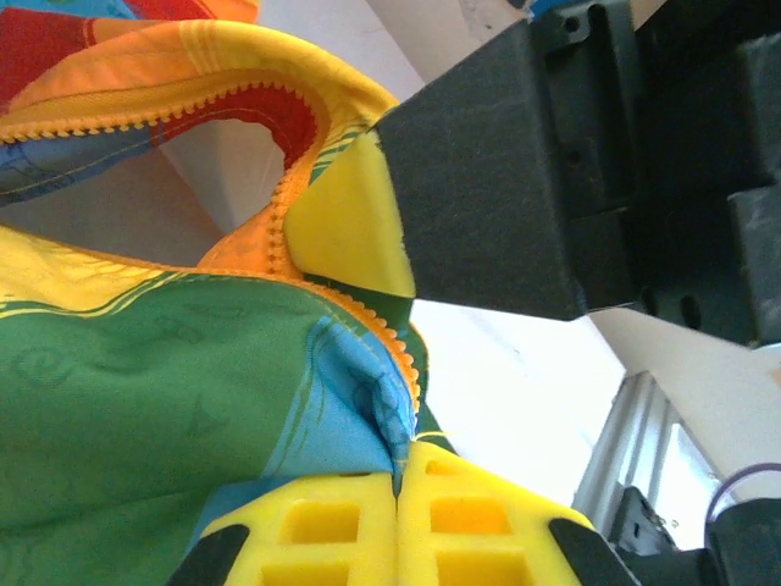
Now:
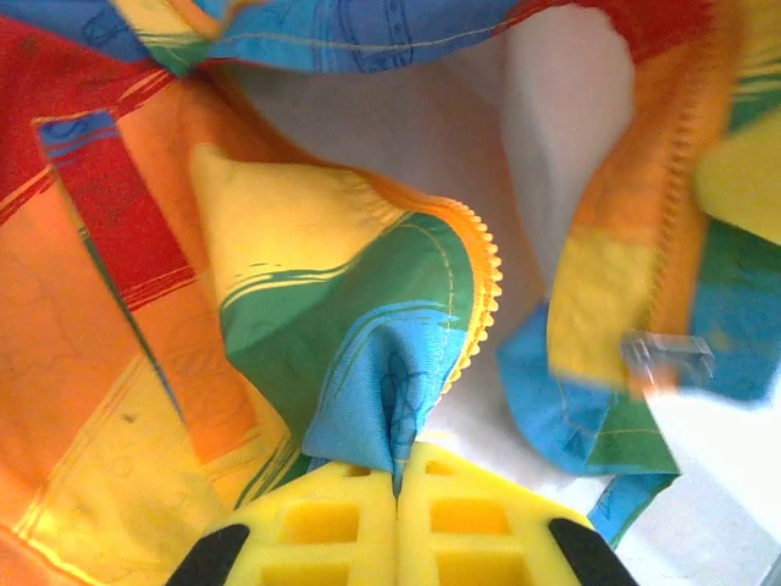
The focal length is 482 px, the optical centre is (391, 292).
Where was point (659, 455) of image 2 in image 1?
hidden
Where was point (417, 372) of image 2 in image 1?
moved
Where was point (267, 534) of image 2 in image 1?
on the gripper
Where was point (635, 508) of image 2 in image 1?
hidden
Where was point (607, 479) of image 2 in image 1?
hidden
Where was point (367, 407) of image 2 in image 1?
moved
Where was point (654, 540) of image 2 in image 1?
hidden
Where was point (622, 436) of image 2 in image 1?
hidden
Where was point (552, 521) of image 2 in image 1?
on the gripper
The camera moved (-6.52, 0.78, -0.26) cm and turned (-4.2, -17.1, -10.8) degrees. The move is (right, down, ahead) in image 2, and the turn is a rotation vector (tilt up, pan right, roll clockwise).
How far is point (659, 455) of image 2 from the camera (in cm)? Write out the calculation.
Match in image 1: hidden, so can't triangulate
Depth ≈ 25.7 cm
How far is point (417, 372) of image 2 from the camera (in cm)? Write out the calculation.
Match in image 1: it moved, so can't triangulate
Depth ≈ 8.8 cm
